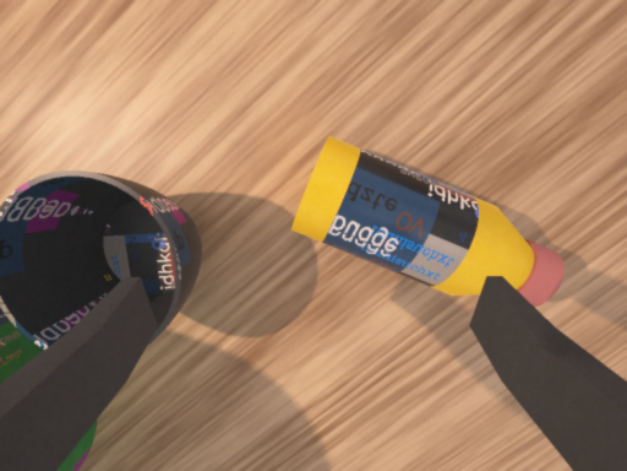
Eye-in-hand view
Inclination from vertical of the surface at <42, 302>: 7°
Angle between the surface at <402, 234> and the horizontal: 11°
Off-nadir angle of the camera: 9°
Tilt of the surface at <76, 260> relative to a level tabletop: 74°
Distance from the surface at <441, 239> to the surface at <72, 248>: 0.172 meters
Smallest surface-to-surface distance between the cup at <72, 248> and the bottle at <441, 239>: 0.043 meters
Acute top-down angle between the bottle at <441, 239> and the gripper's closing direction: 22°
